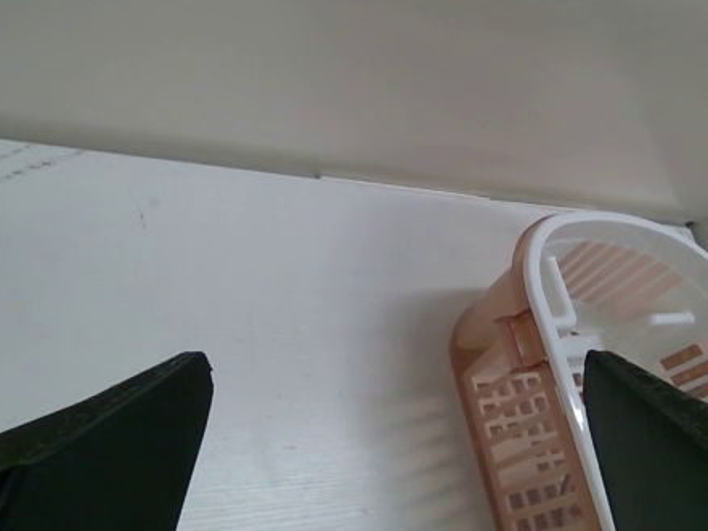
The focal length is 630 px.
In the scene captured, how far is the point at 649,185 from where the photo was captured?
2.706 ft

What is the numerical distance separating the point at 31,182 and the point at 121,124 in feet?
0.282

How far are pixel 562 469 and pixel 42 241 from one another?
0.433 meters

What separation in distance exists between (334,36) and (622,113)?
34.2 centimetres

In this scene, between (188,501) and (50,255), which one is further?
(50,255)

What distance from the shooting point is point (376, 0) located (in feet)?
1.587

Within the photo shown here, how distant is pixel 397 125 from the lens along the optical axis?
623 millimetres

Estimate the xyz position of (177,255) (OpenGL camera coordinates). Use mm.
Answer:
(-148, 8, -551)

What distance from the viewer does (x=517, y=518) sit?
1.684 feet

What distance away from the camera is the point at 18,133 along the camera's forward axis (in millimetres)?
543

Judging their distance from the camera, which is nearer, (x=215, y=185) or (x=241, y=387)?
(x=241, y=387)

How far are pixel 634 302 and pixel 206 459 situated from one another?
18.56 inches

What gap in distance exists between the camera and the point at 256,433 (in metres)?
0.504

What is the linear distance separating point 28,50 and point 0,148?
0.306ft

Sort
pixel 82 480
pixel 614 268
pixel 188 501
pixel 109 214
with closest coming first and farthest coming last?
1. pixel 82 480
2. pixel 188 501
3. pixel 109 214
4. pixel 614 268

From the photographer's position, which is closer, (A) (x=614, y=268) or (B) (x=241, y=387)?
(B) (x=241, y=387)

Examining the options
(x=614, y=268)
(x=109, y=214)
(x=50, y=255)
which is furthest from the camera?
(x=614, y=268)

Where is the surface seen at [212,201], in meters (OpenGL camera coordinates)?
(-0.127, 0.058, -0.592)

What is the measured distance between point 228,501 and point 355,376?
15.5cm

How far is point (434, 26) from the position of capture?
0.515 metres

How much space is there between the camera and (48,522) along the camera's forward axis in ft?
0.286

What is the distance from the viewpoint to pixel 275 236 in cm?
60.2

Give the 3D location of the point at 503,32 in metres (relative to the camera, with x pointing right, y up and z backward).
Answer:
(0.127, 0.197, -0.531)
